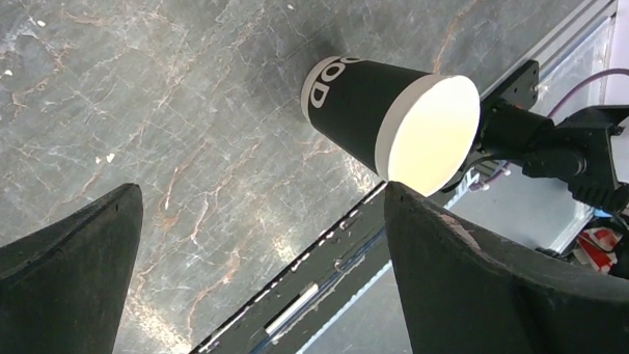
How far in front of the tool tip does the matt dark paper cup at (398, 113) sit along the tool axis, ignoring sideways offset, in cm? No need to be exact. Still 10 cm.
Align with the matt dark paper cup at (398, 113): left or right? The matt dark paper cup at (398, 113)? right.
